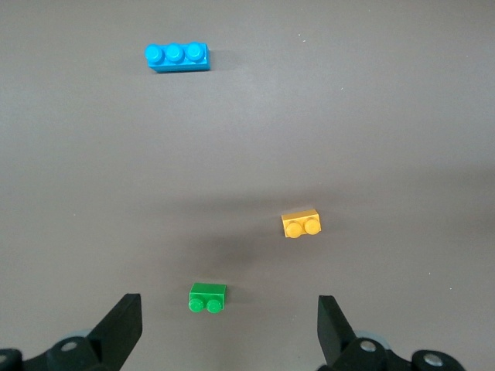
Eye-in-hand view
Work out how far the yellow block near (301, 225) is from the blue three-stud brick near (177, 56). Round it. Don't use digits.
=> thirteen inches
Would the green brick near (206, 297) make it through a 1 inch-wide passage?
=> no
How far is the green brick near (206, 297) from me, looking through this camera? Round it. Don't use digits.
=> twenty-one inches
